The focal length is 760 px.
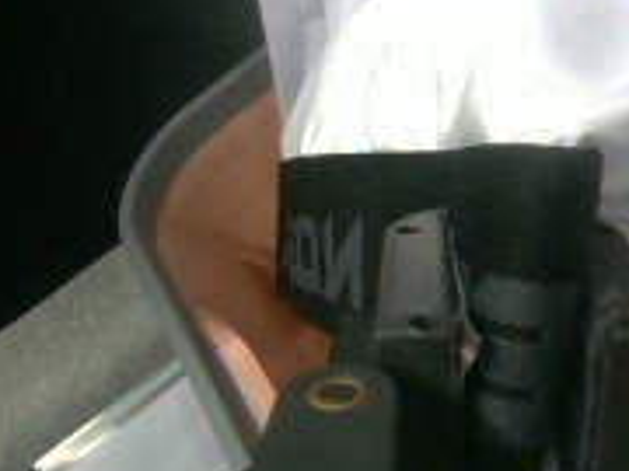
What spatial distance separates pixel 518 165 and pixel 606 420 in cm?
2.8

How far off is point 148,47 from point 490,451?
103.5 centimetres

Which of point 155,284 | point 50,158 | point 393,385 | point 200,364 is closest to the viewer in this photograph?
point 393,385

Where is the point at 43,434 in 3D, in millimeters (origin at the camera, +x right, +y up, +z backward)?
(-423, -317, -1275)

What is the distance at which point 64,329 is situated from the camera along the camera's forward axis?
1.367 meters

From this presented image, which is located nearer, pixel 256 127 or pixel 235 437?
pixel 235 437

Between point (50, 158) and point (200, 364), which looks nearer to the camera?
point (200, 364)

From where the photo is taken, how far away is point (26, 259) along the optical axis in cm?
122.7

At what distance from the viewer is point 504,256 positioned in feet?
0.269

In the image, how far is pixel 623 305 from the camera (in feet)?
0.254

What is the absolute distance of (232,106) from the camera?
246 mm

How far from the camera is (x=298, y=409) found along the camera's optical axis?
0.070 m

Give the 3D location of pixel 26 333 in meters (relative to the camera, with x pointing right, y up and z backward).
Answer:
(-0.498, -0.172, -1.416)

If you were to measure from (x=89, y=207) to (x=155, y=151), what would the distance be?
1.013 metres

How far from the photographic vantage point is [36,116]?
106.8cm

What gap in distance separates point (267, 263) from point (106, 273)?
3.820ft

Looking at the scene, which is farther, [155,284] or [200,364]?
[155,284]

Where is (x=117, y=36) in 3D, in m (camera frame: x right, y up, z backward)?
(-0.250, 0.258, -1.027)

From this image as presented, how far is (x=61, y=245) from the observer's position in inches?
48.63

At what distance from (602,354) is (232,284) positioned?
182mm

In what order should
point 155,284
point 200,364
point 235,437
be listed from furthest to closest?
point 155,284 → point 200,364 → point 235,437

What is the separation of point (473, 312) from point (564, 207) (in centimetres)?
1.6

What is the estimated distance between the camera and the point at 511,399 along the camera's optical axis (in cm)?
8.1
